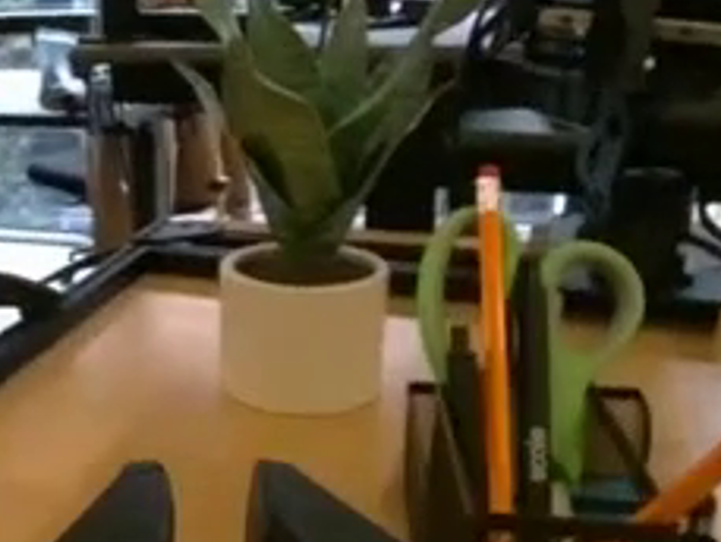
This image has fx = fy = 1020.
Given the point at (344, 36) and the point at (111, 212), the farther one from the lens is the point at (111, 212).
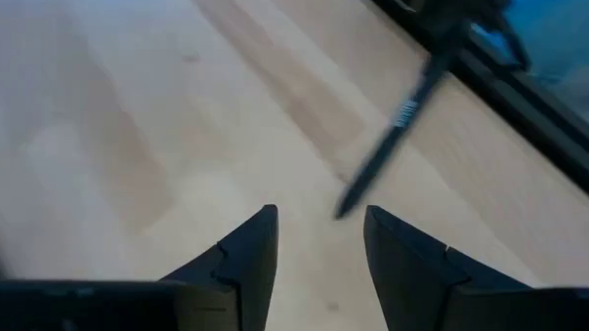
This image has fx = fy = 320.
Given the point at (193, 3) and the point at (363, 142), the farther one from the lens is the point at (193, 3).
